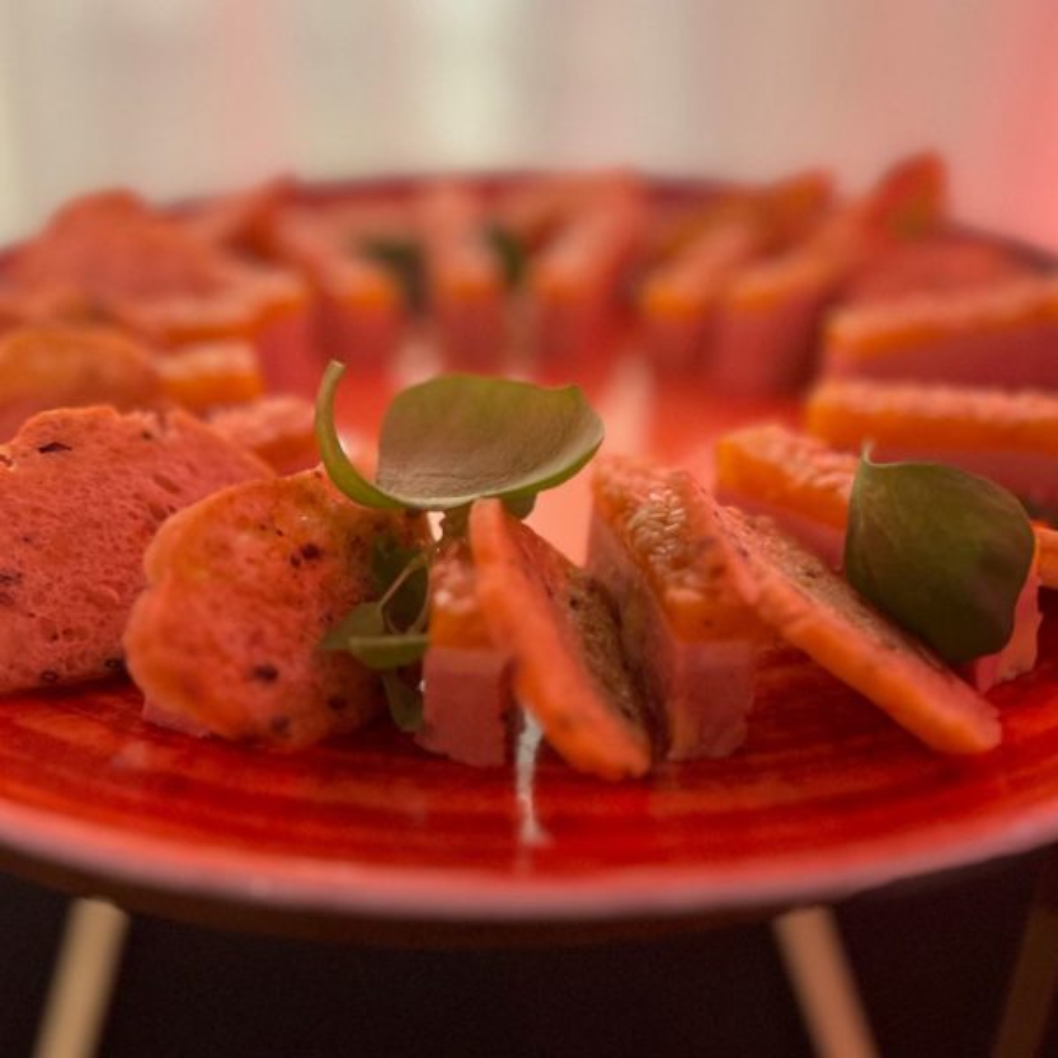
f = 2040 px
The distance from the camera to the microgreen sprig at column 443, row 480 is 193 mm.
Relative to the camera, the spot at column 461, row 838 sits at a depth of 171 mm.
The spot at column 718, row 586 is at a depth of 178 mm.
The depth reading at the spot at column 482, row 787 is 179 mm.
